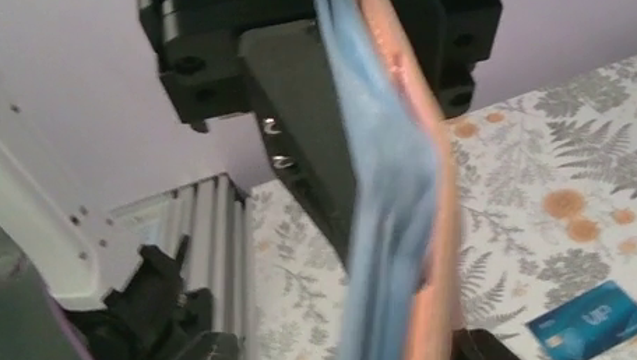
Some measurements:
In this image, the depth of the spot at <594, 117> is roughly 66.8 cm.
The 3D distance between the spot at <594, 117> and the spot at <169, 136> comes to 52.0 cm.
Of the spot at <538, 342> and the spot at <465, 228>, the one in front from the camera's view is the spot at <538, 342>.
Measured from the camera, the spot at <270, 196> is 76.2 cm away.
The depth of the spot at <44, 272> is 45.2 cm.
